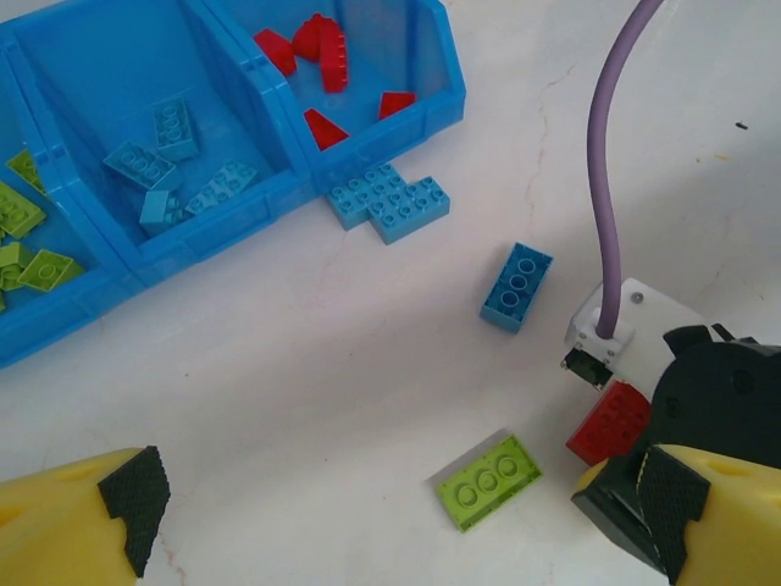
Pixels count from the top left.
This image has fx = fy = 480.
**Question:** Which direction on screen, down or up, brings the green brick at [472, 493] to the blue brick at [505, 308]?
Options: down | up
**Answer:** up

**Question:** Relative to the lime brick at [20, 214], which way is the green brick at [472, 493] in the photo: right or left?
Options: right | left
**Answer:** right

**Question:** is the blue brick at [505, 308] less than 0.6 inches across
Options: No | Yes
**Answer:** No

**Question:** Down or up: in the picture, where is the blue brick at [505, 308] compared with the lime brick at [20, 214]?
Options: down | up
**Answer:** down

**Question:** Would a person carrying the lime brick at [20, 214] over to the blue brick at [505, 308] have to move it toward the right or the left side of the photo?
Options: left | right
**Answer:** right

